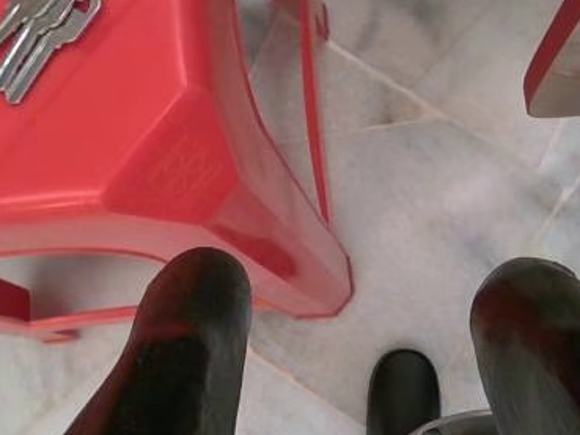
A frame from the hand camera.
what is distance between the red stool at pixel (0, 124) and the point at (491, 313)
About 0.195 m.
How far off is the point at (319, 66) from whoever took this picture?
About 0.695 m.
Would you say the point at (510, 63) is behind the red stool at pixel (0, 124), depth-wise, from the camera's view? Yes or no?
Yes.
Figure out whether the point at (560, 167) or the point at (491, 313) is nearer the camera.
The point at (491, 313).
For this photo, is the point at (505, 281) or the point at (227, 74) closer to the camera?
The point at (505, 281).
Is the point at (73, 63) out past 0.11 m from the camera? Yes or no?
Yes.
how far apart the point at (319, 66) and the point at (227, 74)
About 0.449 m.
